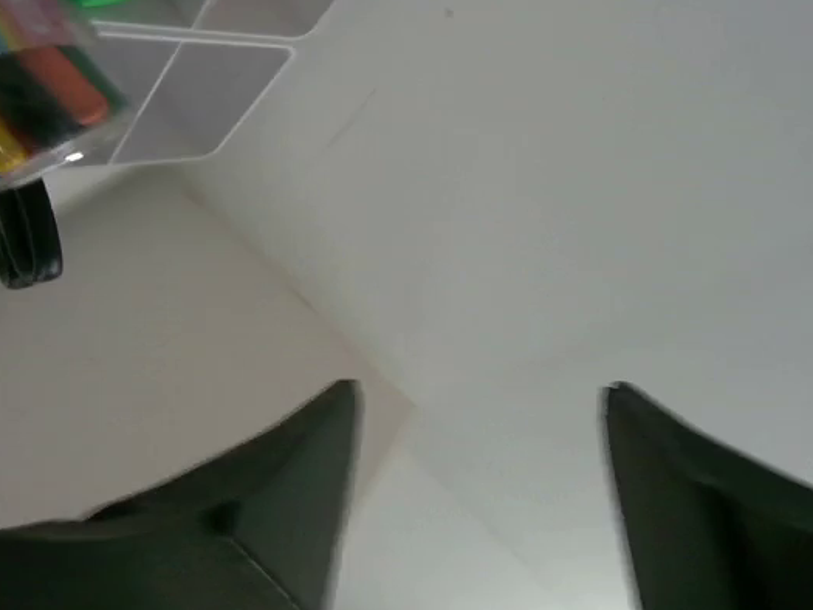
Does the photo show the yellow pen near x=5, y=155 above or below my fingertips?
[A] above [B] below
A
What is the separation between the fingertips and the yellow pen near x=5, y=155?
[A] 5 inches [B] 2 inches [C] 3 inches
A
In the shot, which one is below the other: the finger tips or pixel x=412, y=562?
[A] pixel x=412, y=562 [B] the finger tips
A
